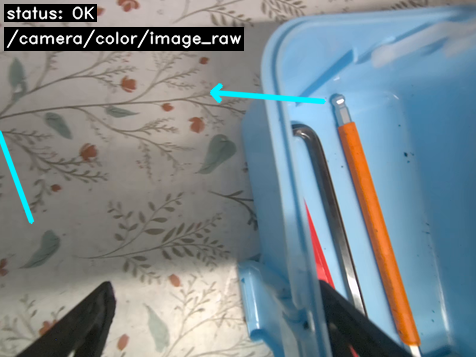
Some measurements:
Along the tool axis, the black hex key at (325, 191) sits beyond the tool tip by 67 millimeters.
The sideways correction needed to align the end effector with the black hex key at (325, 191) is 86 millimeters to the right.
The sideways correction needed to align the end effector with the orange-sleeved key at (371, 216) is 121 millimeters to the right.
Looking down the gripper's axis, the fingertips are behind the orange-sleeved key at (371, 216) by 60 millimeters.
